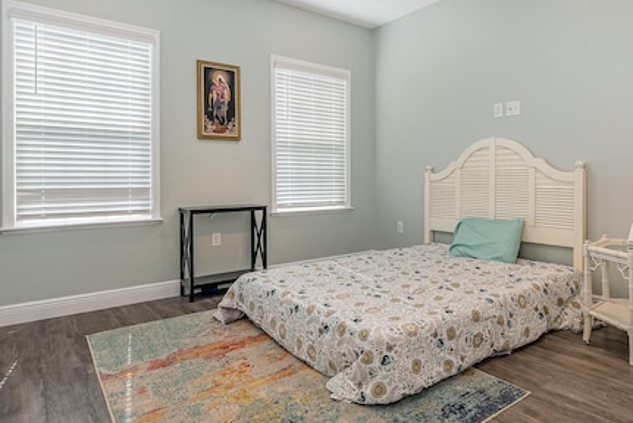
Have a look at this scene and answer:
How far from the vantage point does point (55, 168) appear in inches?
137

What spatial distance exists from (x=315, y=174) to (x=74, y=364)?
2908 millimetres

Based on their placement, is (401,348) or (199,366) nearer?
(401,348)

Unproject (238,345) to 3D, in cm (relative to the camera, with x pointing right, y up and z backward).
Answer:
(-48, -84, -281)

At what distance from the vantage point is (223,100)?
13.6 feet

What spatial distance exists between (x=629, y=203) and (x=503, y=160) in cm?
108

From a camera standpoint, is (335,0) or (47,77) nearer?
(47,77)

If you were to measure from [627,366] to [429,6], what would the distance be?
3.76m

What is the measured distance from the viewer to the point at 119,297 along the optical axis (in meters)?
3.77

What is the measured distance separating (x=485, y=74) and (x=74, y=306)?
407 cm

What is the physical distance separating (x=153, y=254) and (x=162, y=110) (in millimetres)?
1282

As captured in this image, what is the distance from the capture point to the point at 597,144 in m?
3.01

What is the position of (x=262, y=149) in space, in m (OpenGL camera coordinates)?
(-0.55, 0.67, -4.45)

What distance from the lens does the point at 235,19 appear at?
13.7ft

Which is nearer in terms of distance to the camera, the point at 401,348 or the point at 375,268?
the point at 401,348

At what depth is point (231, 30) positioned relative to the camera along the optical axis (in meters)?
4.15

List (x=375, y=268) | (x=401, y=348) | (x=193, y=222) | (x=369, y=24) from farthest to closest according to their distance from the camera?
1. (x=369, y=24)
2. (x=193, y=222)
3. (x=375, y=268)
4. (x=401, y=348)

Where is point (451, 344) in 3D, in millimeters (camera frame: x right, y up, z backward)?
(718, -694, -2208)

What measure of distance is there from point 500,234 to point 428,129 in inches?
60.0

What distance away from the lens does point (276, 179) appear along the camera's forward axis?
457 centimetres

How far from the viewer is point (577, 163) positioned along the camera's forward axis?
3072mm

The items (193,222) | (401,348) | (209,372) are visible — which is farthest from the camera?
(193,222)

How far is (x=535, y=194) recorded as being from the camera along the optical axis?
340 cm
